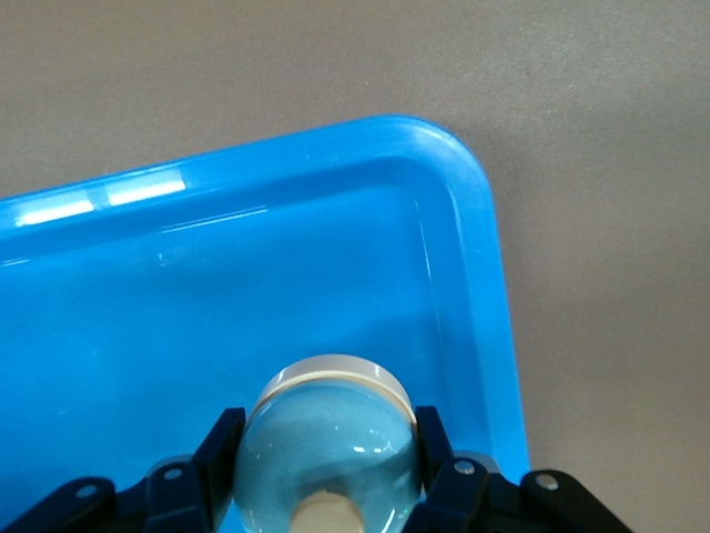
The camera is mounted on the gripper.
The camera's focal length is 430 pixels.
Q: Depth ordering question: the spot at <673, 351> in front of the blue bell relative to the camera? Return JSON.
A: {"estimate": false}
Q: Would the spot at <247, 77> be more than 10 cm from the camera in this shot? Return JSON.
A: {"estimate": true}
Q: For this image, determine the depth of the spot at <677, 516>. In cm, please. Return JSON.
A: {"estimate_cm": 20.8}
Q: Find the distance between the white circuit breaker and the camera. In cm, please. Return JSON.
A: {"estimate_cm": null}
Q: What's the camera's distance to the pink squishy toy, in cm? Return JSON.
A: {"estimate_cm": null}
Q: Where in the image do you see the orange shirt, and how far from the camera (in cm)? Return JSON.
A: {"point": null, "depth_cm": null}
